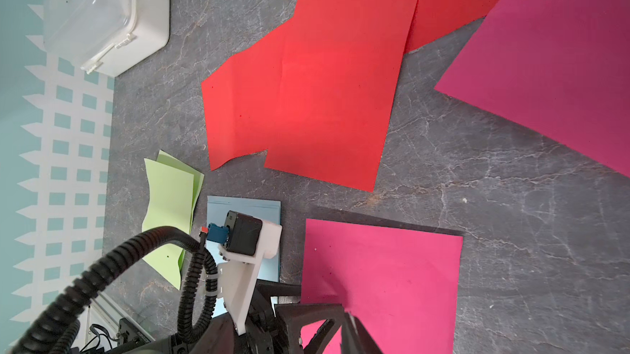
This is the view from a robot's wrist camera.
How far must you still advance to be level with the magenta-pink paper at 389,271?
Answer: Around 130 millimeters
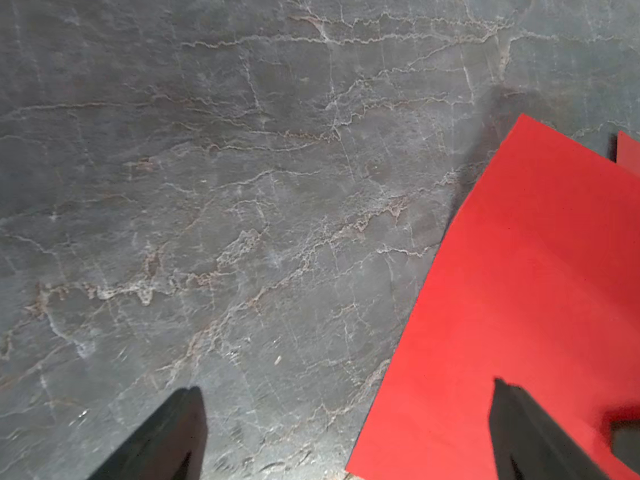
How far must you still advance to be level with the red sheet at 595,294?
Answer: Around 100 millimeters
